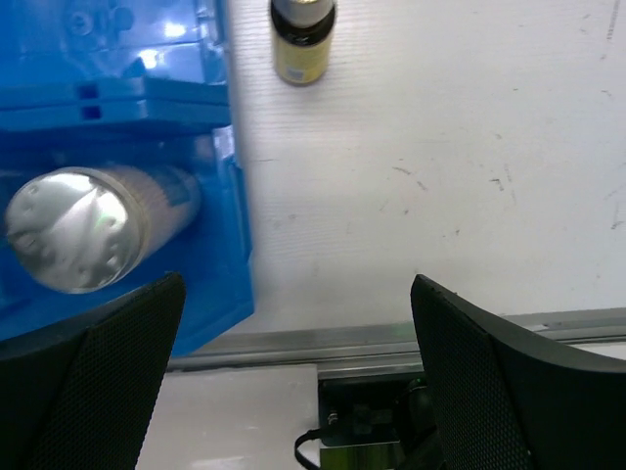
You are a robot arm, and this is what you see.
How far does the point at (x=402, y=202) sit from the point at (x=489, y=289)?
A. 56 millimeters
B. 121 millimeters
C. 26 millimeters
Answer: B. 121 millimeters
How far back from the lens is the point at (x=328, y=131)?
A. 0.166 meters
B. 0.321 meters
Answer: B. 0.321 meters
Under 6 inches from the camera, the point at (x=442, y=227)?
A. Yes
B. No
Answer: B. No
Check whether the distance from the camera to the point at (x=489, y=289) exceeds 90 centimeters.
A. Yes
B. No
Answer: B. No
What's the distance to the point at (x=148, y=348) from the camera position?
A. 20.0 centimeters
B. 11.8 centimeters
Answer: B. 11.8 centimeters
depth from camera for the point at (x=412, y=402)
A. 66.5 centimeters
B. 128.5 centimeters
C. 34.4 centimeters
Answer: C. 34.4 centimeters
